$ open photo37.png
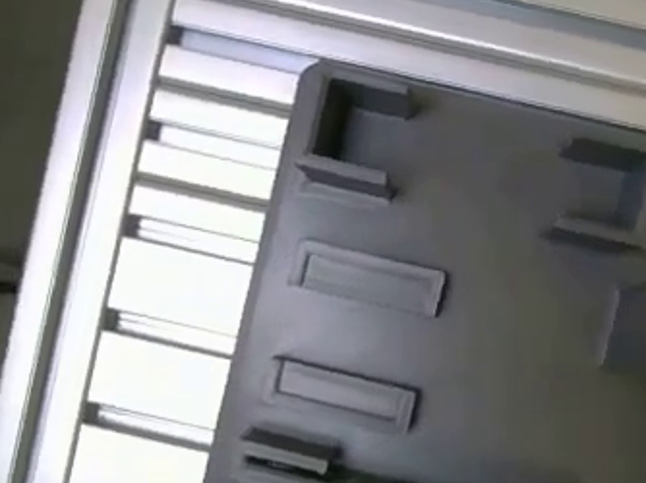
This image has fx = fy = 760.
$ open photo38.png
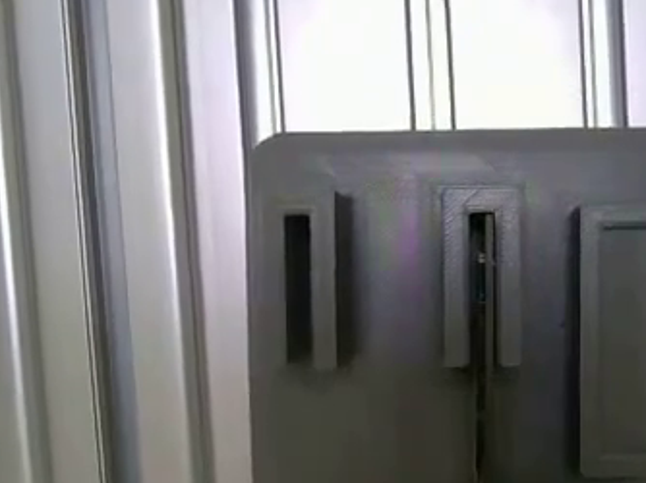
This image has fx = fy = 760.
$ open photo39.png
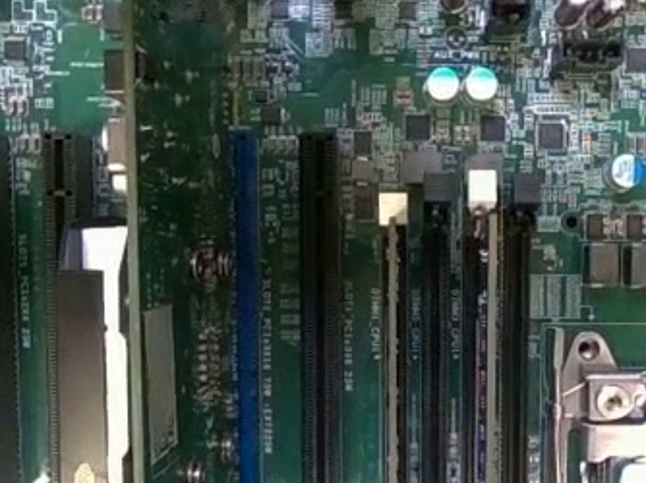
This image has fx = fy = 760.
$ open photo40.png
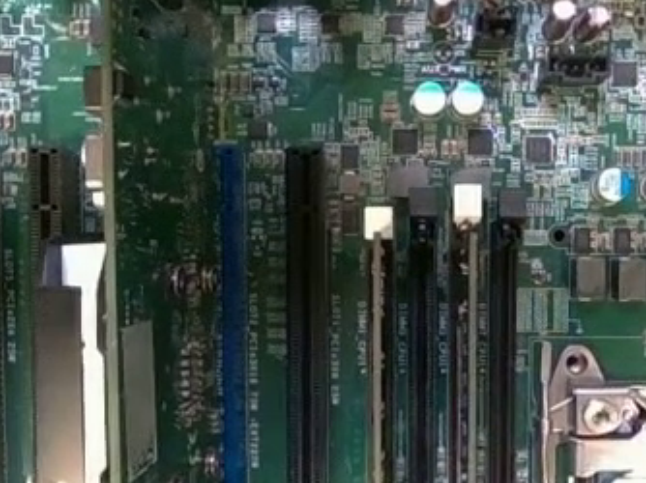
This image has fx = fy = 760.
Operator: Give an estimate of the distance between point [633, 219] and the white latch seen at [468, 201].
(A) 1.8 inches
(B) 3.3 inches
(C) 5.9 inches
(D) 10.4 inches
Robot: A
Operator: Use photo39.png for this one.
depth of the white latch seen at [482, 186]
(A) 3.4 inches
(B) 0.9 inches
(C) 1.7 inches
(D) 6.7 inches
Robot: D
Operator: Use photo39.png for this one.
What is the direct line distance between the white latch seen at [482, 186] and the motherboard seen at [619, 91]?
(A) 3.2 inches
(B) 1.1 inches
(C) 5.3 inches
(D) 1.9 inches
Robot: D
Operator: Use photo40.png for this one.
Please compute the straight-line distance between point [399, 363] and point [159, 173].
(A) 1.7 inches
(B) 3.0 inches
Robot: B
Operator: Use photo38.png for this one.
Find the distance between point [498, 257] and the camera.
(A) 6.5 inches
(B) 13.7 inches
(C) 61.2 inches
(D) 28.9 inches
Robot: A
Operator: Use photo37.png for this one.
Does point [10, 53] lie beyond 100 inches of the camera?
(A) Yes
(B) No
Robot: B
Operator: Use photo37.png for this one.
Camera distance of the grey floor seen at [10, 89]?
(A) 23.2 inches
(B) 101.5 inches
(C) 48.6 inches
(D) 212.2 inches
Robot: C
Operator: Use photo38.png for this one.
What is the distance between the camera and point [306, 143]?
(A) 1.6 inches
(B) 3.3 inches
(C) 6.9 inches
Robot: C
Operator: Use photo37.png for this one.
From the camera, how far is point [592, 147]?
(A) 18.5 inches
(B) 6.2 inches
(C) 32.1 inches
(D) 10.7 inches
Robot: D
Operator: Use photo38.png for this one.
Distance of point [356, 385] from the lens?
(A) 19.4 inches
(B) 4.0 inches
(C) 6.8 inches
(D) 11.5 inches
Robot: C
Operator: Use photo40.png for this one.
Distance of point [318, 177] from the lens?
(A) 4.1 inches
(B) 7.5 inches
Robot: B
